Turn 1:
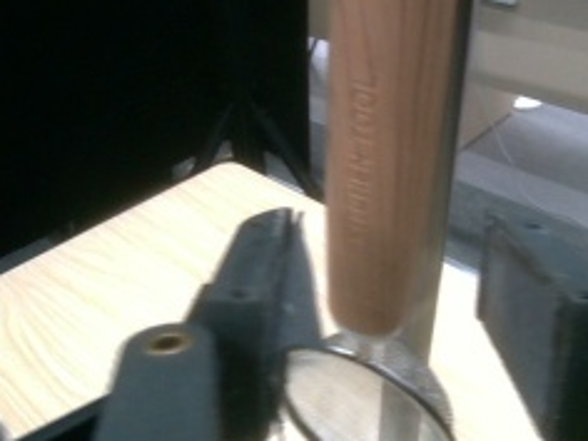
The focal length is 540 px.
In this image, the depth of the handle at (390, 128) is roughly 110 mm.
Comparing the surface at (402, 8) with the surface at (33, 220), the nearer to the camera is the surface at (402, 8).
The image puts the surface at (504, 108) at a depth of 2692 mm.
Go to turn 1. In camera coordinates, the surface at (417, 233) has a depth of 109 mm.
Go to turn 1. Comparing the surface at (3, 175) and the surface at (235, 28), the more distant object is the surface at (235, 28).
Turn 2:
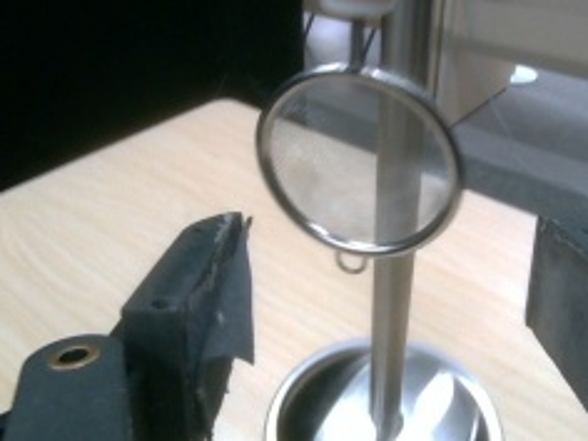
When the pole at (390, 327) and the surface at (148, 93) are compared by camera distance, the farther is the surface at (148, 93).
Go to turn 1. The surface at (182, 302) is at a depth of 545 mm.
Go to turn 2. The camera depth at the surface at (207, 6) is 1467 mm.
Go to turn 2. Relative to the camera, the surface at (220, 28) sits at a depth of 1523 mm.
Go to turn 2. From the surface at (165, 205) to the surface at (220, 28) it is 1101 mm.
